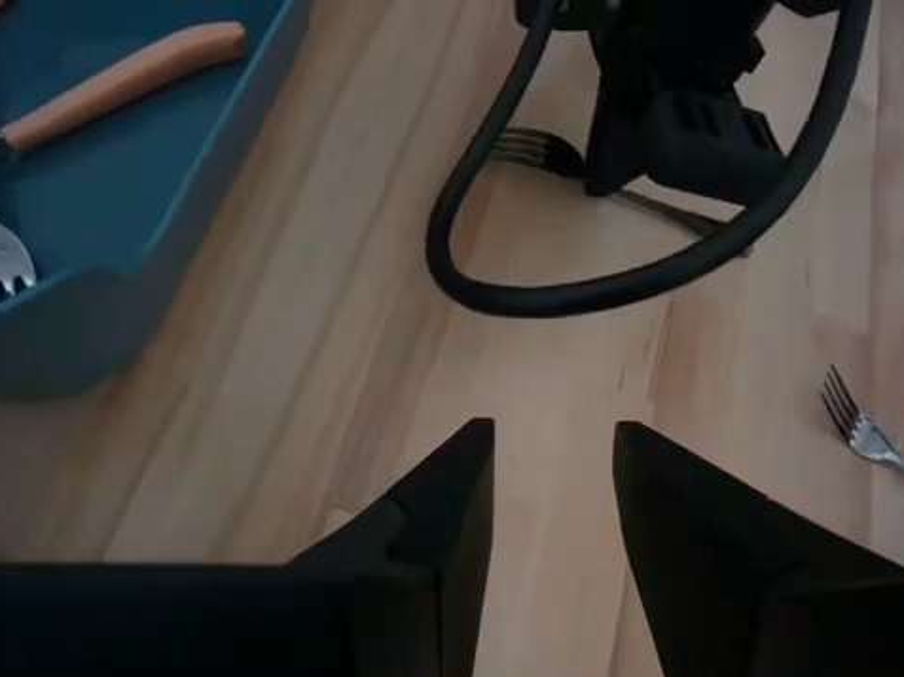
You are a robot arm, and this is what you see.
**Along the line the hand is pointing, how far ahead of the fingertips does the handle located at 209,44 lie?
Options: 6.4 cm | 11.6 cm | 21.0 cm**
21.0 cm

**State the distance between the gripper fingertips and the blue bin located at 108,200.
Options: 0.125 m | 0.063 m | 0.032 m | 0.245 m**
0.245 m

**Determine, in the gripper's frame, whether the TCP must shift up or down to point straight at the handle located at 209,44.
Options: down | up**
up

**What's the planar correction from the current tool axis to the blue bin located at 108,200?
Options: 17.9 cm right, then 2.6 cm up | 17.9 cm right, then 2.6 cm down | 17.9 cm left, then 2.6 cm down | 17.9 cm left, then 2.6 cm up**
17.9 cm left, then 2.6 cm up

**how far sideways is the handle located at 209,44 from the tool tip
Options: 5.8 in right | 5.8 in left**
5.8 in left

